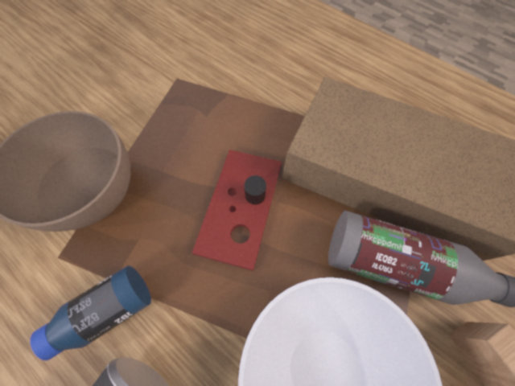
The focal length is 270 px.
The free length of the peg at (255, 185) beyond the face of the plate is 2.8 centimeters.
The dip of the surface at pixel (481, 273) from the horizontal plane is 26°.
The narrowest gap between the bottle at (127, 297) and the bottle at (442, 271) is 18.5 centimeters.
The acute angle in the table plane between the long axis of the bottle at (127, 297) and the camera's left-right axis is 34°.
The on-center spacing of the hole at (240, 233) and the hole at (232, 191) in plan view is 5.3 centimeters.
